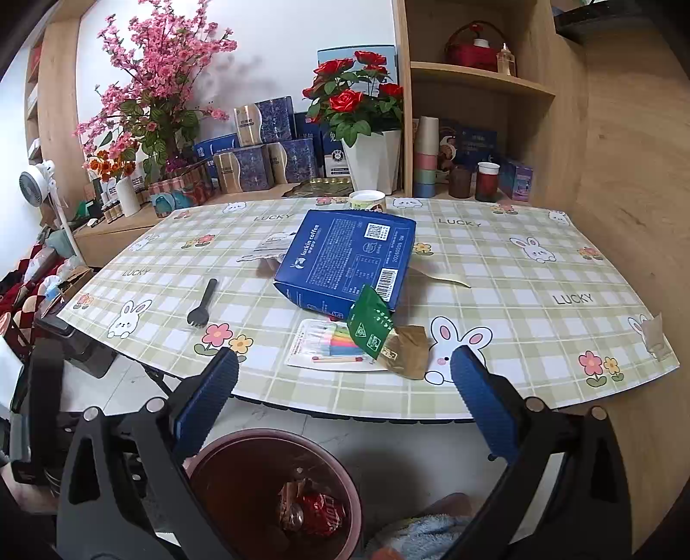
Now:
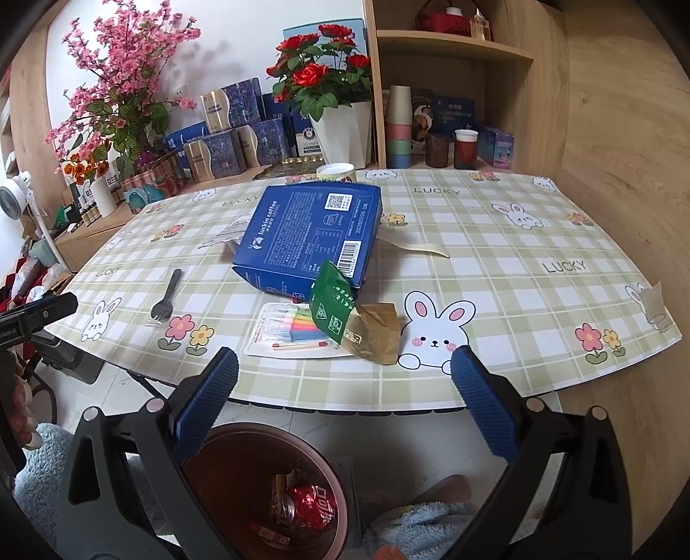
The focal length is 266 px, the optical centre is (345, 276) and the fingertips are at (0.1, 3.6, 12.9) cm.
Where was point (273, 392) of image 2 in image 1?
[312, 400]
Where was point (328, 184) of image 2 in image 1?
[367, 213]
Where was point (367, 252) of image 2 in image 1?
[402, 280]
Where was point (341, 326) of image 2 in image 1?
[379, 344]
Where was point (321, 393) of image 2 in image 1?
[357, 402]
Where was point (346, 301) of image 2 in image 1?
[386, 322]
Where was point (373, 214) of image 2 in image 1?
[409, 246]
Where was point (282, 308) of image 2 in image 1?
[321, 324]
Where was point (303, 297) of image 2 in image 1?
[342, 316]
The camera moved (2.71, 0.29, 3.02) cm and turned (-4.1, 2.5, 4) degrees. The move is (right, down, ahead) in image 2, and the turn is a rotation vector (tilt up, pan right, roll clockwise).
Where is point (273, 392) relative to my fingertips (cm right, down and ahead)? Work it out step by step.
In image 1: (312, 400)
Lens distortion: too large to triangulate
Estimated depth ~ 19.9 cm
Right of the camera ~ -6.0 cm
Down from the camera ~ 9.7 cm
From the fingertips = (right, down, depth) - fingertips = (-6.0, 9.7, 19.9) - (0.1, 3.6, 12.9) = (-6.1, 6.1, 7.0) cm
Would closing now pinch that exact spot? no
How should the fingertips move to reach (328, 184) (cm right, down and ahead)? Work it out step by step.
In image 1: (367, 213)
Lens distortion: too large to triangulate
Estimated depth ~ 29.5 cm
Right of the camera ~ -2.0 cm
Down from the camera ~ -10.6 cm
From the fingertips = (right, down, depth) - fingertips = (-2.0, -10.6, 29.5) - (0.1, 3.6, 12.9) = (-2.1, -14.2, 16.6) cm
Would closing now pinch that exact spot? no
